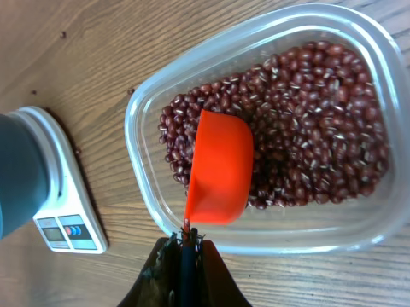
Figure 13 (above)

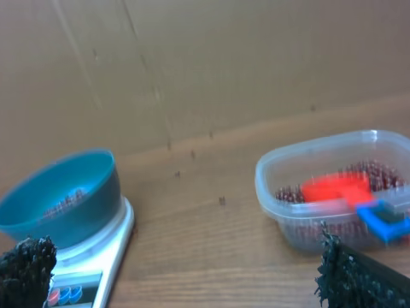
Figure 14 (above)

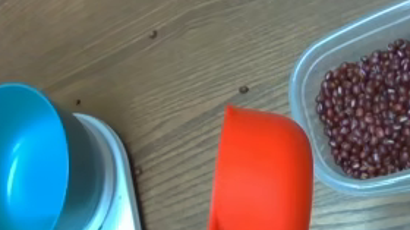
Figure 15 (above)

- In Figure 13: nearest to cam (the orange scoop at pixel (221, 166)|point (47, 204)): the orange scoop at pixel (221, 166)
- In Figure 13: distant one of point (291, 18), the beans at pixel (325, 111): the beans at pixel (325, 111)
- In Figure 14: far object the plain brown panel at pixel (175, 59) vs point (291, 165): the plain brown panel at pixel (175, 59)
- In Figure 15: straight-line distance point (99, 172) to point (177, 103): 10.2cm
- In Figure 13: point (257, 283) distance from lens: 25.3cm
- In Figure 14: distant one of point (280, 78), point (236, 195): point (280, 78)
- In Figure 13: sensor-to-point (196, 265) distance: 7.7cm
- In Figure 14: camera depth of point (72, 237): 32.1cm
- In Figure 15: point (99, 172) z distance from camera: 42.9cm
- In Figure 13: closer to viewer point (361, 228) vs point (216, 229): point (361, 228)
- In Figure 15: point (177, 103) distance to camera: 47.1cm
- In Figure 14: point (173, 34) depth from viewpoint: 53.9cm
